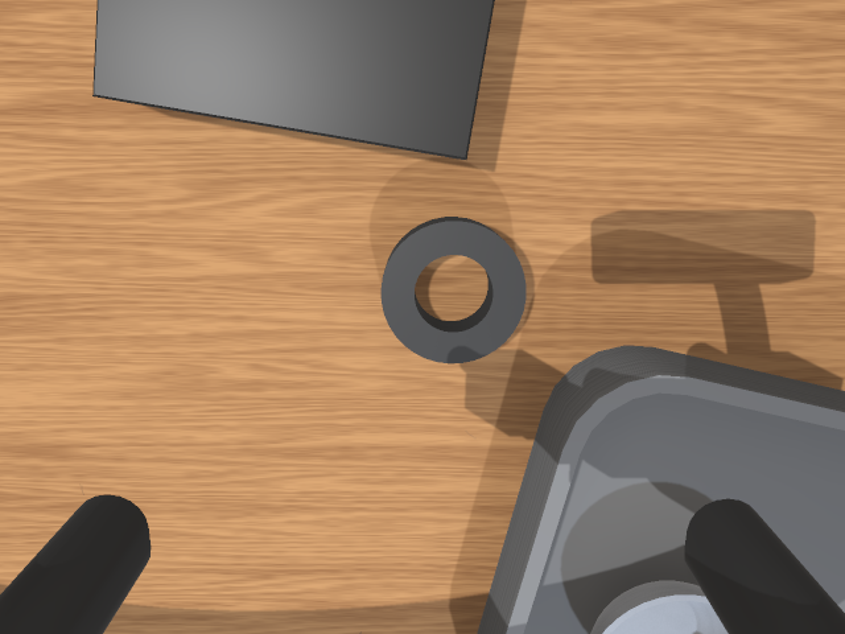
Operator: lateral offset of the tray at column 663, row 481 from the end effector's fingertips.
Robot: Right: 11.2 centimetres
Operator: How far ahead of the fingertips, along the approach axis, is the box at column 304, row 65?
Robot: 15.7 centimetres
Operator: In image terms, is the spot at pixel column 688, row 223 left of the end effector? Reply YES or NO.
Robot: NO
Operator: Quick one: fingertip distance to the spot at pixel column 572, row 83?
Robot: 22.3 centimetres
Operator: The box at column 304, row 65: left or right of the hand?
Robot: Left
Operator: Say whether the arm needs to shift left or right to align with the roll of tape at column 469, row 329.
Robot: Right
